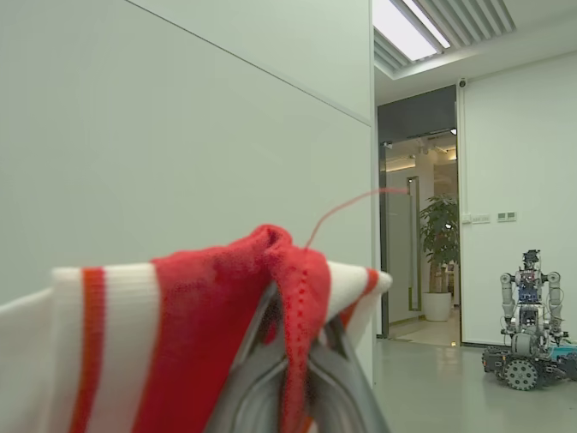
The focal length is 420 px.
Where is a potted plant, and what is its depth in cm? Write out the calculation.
Position in the image: (438, 243)
Endpoints: (438, 195), (442, 321)
Span in the image = √((442 − 438)² + (321 − 195)²) = 126 px
Real span ≈ 124.4 cm
Distance from the camera = focal length × real span ÷ span in the image = 420 × 124.4 ÷ 126 = 414.7 cm
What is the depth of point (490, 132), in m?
3.314
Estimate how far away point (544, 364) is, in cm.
250.6
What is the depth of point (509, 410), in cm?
212.7
